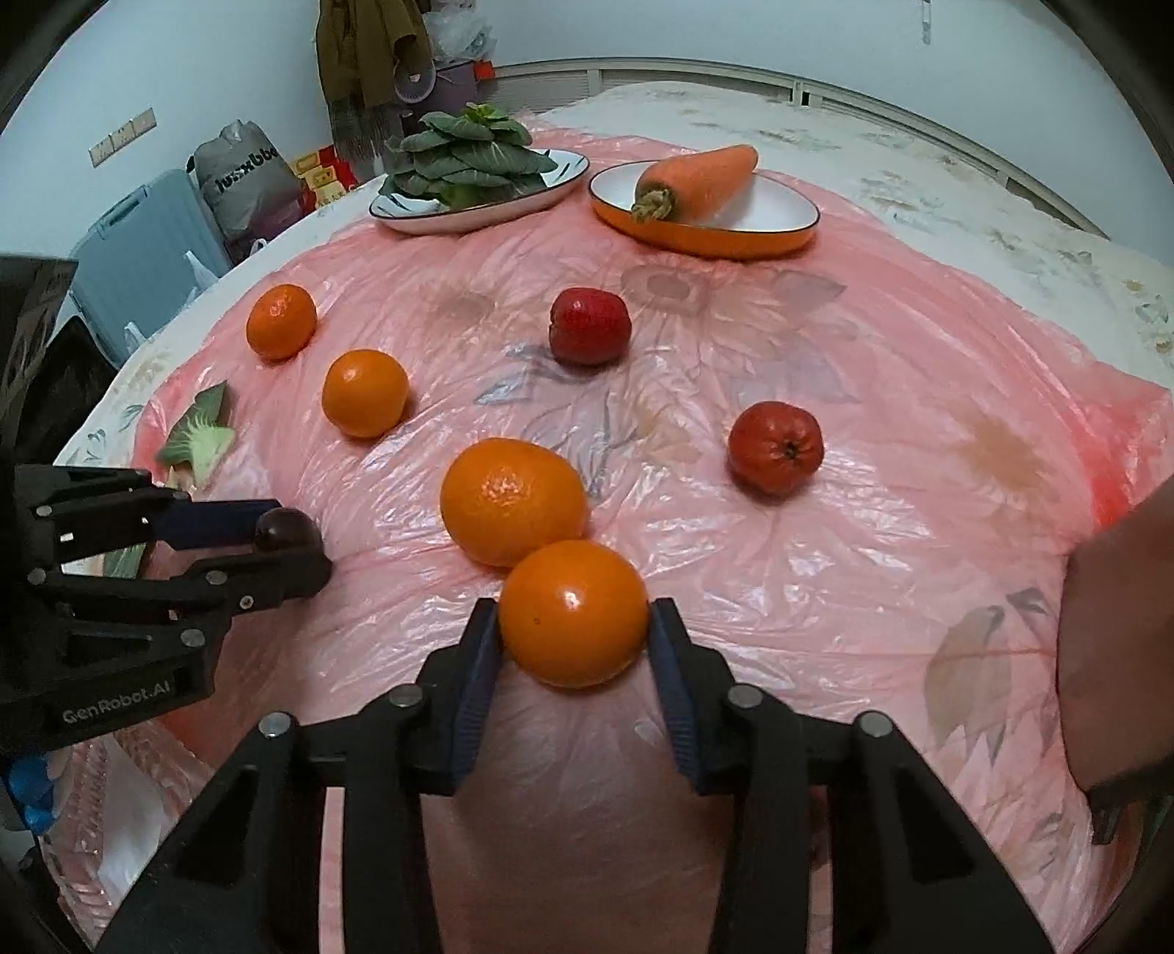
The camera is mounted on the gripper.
**Question:** Does the orange fruit at <572, 607> stay within the width that fits between gripper fingers opened to 0.7 inches?
(1) No (2) Yes
**Answer:** (1)

**Question:** Does the red fruit at <588, 319> exceed the width that fits between gripper fingers opened to 0.8 inches?
(1) No (2) Yes
**Answer:** (2)

**Question:** If the camera stays put, does the dark purple fruit at <283, 528> need to go right or left to end up horizontally centred?
(1) right (2) left
**Answer:** (1)

**Question:** In camera depth, does carrying the orange fruit at <572, 607> to the red fruit at <588, 319> take it farther from the lens or closer to the lens?
(1) farther (2) closer
**Answer:** (1)

**Question:** Which way must the orange fruit at <572, 607> move to reach the dark purple fruit at <283, 528>, left or right?
(1) right (2) left
**Answer:** (2)

**Question:** Where the red fruit at <588, 319> is the reference, is the dark purple fruit at <283, 528> right or left of it in the photo?
(1) right (2) left
**Answer:** (2)

**Question:** If the robot picked up the red fruit at <588, 319>, which way would it have to carry it in the image to reach the orange fruit at <572, 607>, down or up?
(1) up (2) down
**Answer:** (2)

**Question:** Starting from the red fruit at <588, 319>, which way in the image do you go to reach the dark purple fruit at <283, 528>: up or down?
(1) down (2) up
**Answer:** (1)

